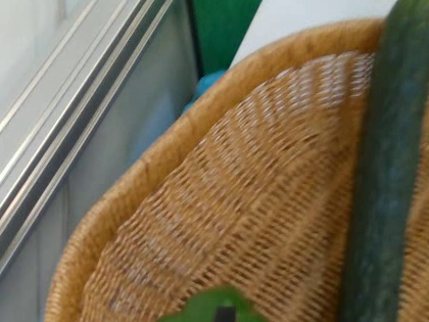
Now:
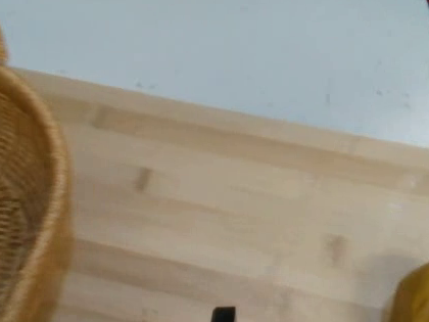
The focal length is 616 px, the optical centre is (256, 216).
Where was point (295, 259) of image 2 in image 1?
out of view
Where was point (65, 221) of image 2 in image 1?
out of view
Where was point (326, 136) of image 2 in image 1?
out of view
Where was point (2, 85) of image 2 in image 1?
out of view
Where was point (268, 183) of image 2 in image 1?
out of view
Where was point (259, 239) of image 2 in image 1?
out of view
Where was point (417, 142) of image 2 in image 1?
out of view
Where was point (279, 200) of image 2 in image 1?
out of view
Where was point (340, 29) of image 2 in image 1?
out of view
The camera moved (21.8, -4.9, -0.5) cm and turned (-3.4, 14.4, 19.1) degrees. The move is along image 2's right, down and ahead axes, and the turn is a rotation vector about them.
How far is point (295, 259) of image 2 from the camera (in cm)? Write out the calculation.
Same point in image 1: out of view, so can't triangulate
Depth by eye ≈ 43.0 cm
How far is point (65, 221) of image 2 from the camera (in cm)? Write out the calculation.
Same point in image 1: out of view, so can't triangulate
Depth by eye ≈ 37.4 cm
